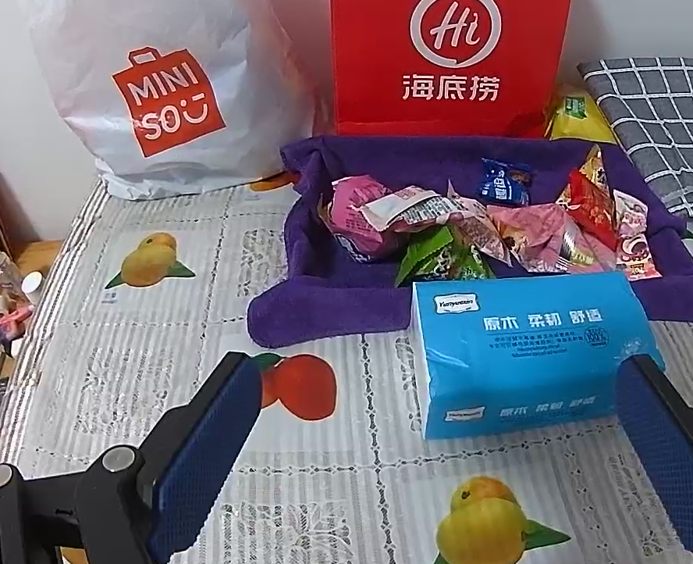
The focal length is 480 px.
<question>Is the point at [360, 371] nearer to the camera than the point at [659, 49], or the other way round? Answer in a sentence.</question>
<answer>Between the point at [659, 49] and the point at [360, 371], the one more in the foreground is the point at [360, 371].</answer>
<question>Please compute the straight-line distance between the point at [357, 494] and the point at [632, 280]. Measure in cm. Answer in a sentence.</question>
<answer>distance from the point at [357, 494] to the point at [632, 280] is roughly 25.3cm</answer>
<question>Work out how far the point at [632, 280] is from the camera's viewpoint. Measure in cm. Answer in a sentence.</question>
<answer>The distance between the lens and the point at [632, 280] is 32.1cm.</answer>
